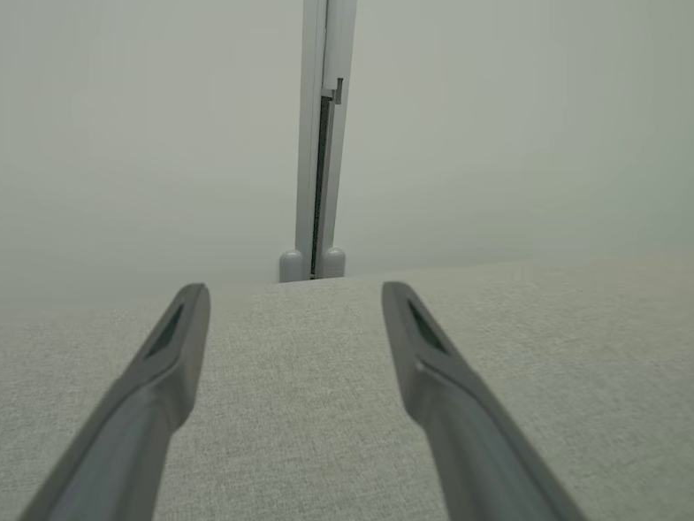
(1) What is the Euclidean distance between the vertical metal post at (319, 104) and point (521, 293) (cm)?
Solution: Just about 39.3 centimetres.
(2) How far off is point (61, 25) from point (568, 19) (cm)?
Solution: I get 69.8 centimetres.
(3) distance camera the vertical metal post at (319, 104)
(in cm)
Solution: It's about 62.6 centimetres away.
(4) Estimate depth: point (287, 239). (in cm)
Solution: 70.6 centimetres, roughly.
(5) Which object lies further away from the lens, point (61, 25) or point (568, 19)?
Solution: Point (568, 19) is the more distant one.
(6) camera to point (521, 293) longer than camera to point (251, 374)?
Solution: Yes
